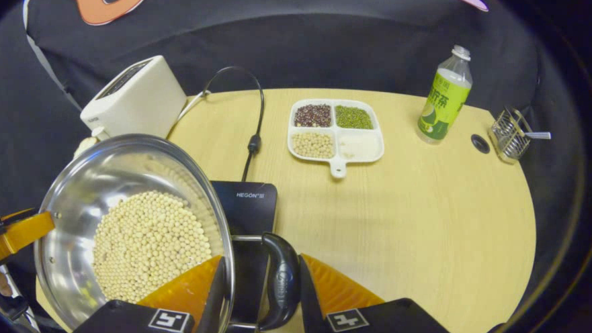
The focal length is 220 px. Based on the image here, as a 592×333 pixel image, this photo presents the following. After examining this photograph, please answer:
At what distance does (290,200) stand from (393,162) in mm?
185

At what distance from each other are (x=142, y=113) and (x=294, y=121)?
0.920ft

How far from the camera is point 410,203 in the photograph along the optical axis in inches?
11.47

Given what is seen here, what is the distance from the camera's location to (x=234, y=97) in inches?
18.70

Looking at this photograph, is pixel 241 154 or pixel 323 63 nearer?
pixel 241 154

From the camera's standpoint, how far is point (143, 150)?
0.183m

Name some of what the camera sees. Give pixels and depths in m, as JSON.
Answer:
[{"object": "wooden counter", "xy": [416, 224], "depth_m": 0.269}, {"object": "black induction cooktop", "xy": [247, 204], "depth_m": 0.246}]

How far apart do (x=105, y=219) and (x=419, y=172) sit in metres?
0.469

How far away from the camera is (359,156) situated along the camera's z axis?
33.5 centimetres

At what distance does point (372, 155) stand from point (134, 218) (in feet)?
1.149

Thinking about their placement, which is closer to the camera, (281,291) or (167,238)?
(281,291)

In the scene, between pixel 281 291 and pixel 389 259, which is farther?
pixel 389 259

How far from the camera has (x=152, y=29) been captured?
0.356 metres

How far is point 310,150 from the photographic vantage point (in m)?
0.346

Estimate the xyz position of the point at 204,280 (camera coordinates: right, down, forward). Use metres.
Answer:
(-0.048, 0.072, 0.097)

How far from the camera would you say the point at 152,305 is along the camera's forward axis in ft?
0.208

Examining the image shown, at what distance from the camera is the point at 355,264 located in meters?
0.243

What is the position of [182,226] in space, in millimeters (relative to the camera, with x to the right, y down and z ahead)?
(-113, 70, 190)
